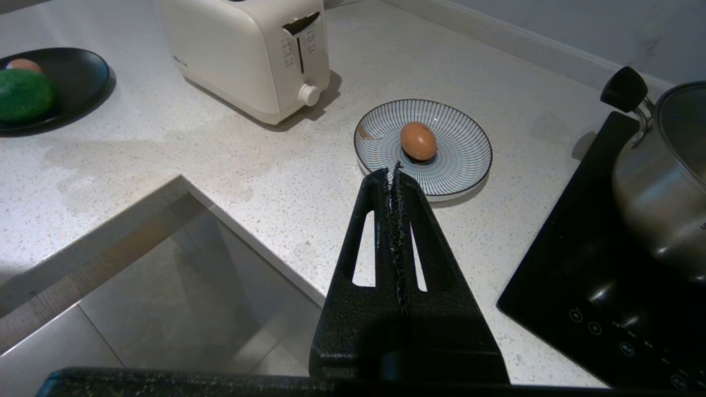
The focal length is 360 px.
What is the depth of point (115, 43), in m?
0.634
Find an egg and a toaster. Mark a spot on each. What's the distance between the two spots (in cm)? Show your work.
Egg: pixel (417, 138), depth ≈ 45.6 cm
Toaster: pixel (249, 47), depth ≈ 41.0 cm
Difference in the image plane ≈ 22.5 cm
Depth difference = 45.6 - 41.0 = 4.6 cm
Total distance = √(difference in the image plane² + depth difference²) = √(22.5² + 4.6²) = 23.0 cm
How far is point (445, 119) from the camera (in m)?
0.517
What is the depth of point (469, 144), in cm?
49.4
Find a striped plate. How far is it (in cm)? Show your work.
Pixel: (449, 177)
Edges: (361, 119), (487, 174)
Apparent span = √((487 - 361)² + (174 - 119)²) = 137 px
Real span ≈ 18.4 cm
Depth = focal length × real span / apparent span = 360 × 18.4 / 137 = 48.4 cm
